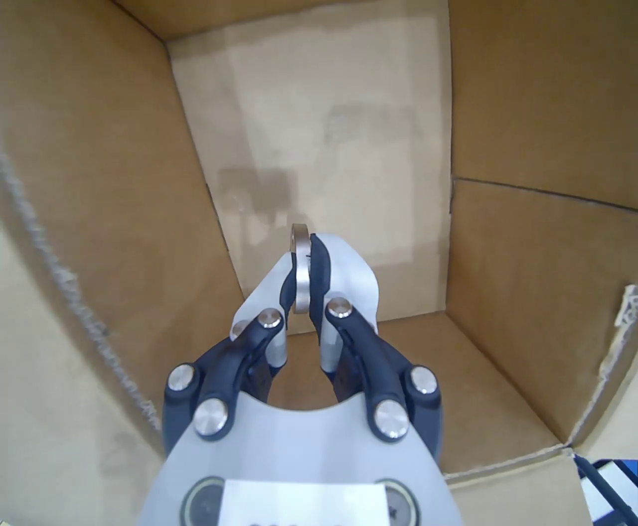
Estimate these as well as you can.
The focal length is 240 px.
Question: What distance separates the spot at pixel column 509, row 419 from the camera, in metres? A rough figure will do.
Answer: 0.15

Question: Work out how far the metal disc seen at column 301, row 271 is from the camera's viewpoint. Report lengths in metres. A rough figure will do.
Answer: 0.12

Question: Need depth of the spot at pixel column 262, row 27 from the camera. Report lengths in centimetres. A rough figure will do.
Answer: 17

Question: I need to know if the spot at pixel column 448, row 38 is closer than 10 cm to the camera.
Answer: Nope

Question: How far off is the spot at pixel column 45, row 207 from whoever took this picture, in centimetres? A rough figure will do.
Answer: 8

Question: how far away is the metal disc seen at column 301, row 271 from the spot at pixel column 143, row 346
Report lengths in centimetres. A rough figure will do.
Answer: 8

